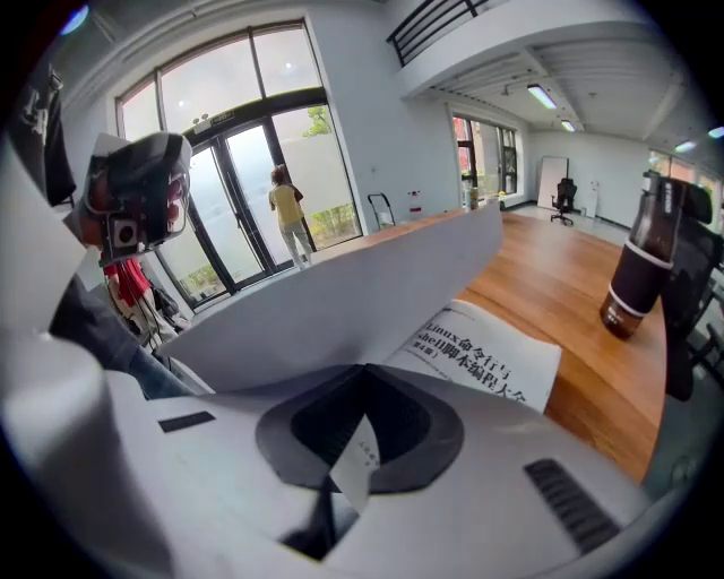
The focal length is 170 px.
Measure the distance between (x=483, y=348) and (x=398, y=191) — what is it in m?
3.008

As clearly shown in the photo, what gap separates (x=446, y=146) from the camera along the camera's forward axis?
8.420ft

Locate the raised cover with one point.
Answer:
(339, 299)

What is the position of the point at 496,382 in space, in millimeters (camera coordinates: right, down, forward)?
(132, 102, 132)

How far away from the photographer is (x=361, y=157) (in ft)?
7.439

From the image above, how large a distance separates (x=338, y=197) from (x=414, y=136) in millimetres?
1714

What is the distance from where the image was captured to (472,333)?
18.2 centimetres

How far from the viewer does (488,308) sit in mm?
263

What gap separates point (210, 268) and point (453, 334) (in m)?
3.442

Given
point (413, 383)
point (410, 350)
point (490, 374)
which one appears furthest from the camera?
point (410, 350)

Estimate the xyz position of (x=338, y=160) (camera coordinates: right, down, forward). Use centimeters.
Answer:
(-44.2, -204.3, 246.0)

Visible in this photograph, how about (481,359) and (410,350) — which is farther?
(410,350)

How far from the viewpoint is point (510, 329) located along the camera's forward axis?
173 mm

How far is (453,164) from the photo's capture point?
2769 millimetres

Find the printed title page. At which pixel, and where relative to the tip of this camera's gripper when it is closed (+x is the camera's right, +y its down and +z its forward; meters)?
[487, 356], offset (0.141, 0.029, 0.049)

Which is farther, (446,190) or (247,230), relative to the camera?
(446,190)

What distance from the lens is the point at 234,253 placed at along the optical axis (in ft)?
7.929

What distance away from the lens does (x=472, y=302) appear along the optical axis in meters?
0.286

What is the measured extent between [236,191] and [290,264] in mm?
1472
